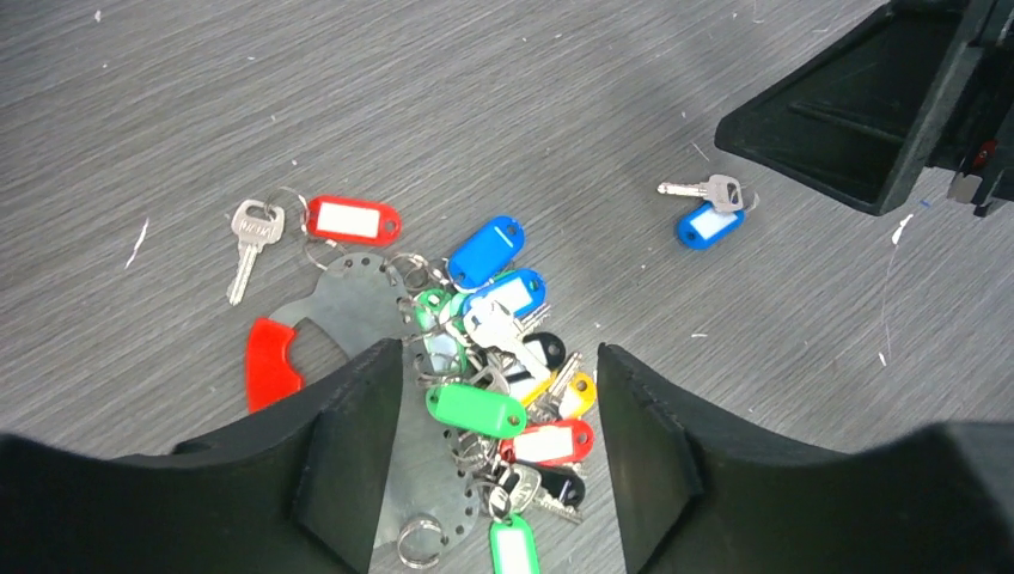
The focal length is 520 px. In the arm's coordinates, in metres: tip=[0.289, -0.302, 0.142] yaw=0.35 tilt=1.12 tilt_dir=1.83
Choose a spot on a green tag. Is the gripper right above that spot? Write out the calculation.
Green tag: at (466, 407)
Spot straight below the gripper: (457, 379)
Error right in the image ≈ 0.004 m
Error up in the image ≈ -0.013 m
Image right, in the arm's axes = (cos(yaw), sin(yaw)) = (cos(0.35), sin(0.35)) = (0.939, 0.343)
Image up, in the arm's axes = (-sin(yaw), cos(yaw)) = (-0.343, 0.939)
Move = error right × image right + error up × image up = 0.004 × (0.939, 0.343) + (-0.013) × (-0.343, 0.939) = (0.008, -0.011) m
Goal = tip + move = (0.289, -0.302) + (0.008, -0.011) = (0.297, -0.313) m
Distance to move = √(0.008² + (-0.011)²) = 0.014 m
Lined up (within 0.02 m)? 0.014 < 0.02, so yes
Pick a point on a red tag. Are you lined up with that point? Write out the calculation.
Red tag: at (360, 221)
Spot straight below the gripper: (457, 379)
Error right in the image ≈ -0.051 m
Error up in the image ≈ 0.079 m
Image right, in the arm's axes = (cos(yaw), sin(yaw)) = (cos(0.35), sin(0.35)) = (0.939, 0.343)
Image up, in the arm's axes = (-sin(yaw), cos(yaw)) = (-0.343, 0.939)
Move = error right × image right + error up × image up = -0.051 × (0.939, 0.343) + 0.079 × (-0.343, 0.939) = (-0.075, 0.057) m
Goal = tip + move = (0.289, -0.302) + (-0.075, 0.057) = (0.214, -0.245) m
Distance to move = √((-0.075)² + 0.057²) = 0.094 m
Lined up (within 0.02 m)? 0.094 ≥ 0.02, so no
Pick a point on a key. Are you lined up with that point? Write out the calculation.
Key: at (720, 190)
Spot straight below the gripper: (457, 379)
Error right in the image ≈ 0.157 m
Error up in the image ≈ 0.114 m
Image right, in the arm's axes = (cos(yaw), sin(yaw)) = (cos(0.35), sin(0.35)) = (0.939, 0.343)
Image up, in the arm's axes = (-sin(yaw), cos(yaw)) = (-0.343, 0.939)
Move = error right × image right + error up × image up = 0.157 × (0.939, 0.343) + 0.114 × (-0.343, 0.939) = (0.108, 0.161) m
Goal = tip + move = (0.289, -0.302) + (0.108, 0.161) = (0.397, -0.141) m
Distance to move = √(0.108² + 0.161²) = 0.194 m
Lined up (within 0.02 m)? 0.194 ≥ 0.02, so no
